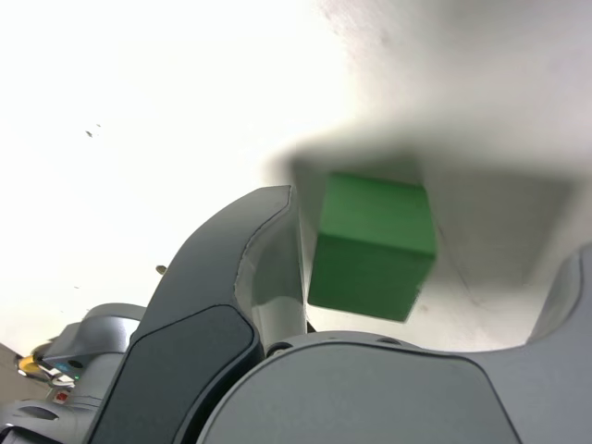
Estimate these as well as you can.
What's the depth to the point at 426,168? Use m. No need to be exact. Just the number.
0.14

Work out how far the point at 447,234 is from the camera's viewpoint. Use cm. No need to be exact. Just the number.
16

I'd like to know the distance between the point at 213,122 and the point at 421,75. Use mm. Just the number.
79

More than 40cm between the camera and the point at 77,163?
no

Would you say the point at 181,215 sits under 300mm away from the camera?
yes

